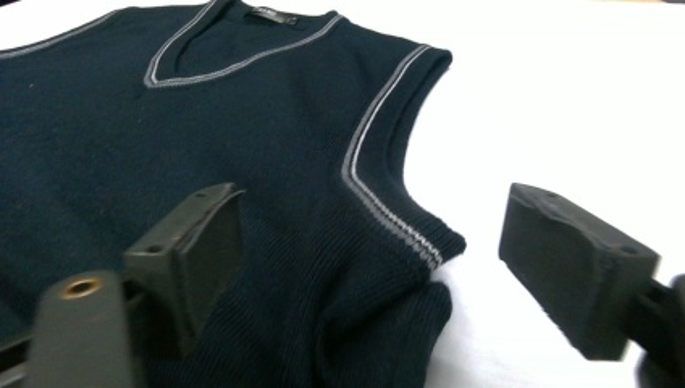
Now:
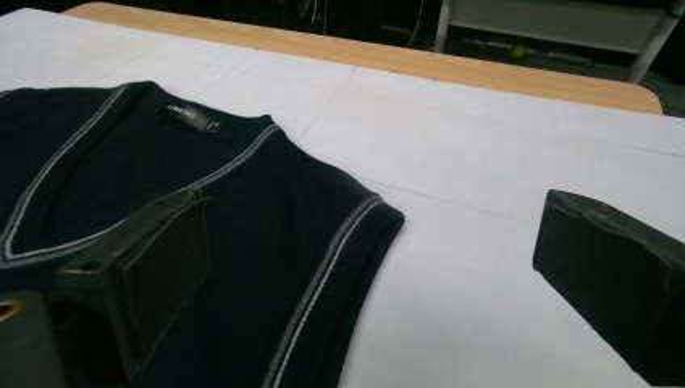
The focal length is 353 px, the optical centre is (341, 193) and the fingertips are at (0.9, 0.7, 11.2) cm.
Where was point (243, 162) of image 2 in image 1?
[319, 36]
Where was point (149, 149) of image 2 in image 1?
[242, 33]
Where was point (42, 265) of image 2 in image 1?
[181, 86]
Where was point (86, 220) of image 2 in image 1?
[205, 67]
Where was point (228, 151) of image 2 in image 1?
[305, 33]
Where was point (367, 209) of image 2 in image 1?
[419, 52]
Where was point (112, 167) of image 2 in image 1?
[215, 43]
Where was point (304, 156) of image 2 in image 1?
[367, 31]
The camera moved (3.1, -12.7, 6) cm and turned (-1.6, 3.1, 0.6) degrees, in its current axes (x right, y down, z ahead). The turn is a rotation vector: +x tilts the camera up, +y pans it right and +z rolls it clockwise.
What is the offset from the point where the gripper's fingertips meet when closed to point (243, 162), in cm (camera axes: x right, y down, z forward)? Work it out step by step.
Match in image 1: (319, 36)
Lens distortion: small
Without the rotation = (319, 36) rotated by (1.6, -3.1, -0.6) degrees = (298, 24)
Disparity in y = 24 - 162 = -138 px
Pixels from centre = 24 - 193 = -169 px
Depth = (focal length · move down - pixels from centre · move ahead) / disparity = (353 · (-12.7) - (-169) · 6) / (-138) = (-4483.1 - (-1014)) / (-138) = -3469.1 / (-138) = 25.1 cm
Right of the camera = (x - centre x) · depth / focal length = (243 - 341) · 25.1 / 353 = -7.0 cm
Down from the camera = (y - centre y) · depth / focal length = (162 - 193) · 25.1 / 353 = -2.2 cm
Offset = (right, down, depth) - fingertips = (-7.0, -2.2, 25.1) - (0.9, 0.7, 11.2) = (-7.9, -2.9, 13.9) cm
Between the fingers? no
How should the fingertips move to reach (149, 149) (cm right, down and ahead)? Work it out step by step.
Match in image 1: (242, 33)
Lens distortion: small
Without the rotation = (242, 33) rotated by (1.6, -3.1, -0.6) degrees = (218, 19)
Disparity in y = 19 - 149 = -130 px
Pixels from centre = 19 - 193 = -174 px
Depth = (focal length · move down - pixels from centre · move ahead) / disparity = (353 · (-12.7) - (-174) · 6) / (-130) = (-4483.1 - (-1044)) / (-130) = -3439.1 / (-130) = 26.5 cm
Right of the camera ≈ -14.6 cm
Down from the camera ≈ -3.3 cm
Offset = (right, down, depth) - fingertips = (-14.6, -3.3, 26.5) - (0.9, 0.7, 11.2) = (-15.5, -4.0, 15.3) cm
Between the fingers? no
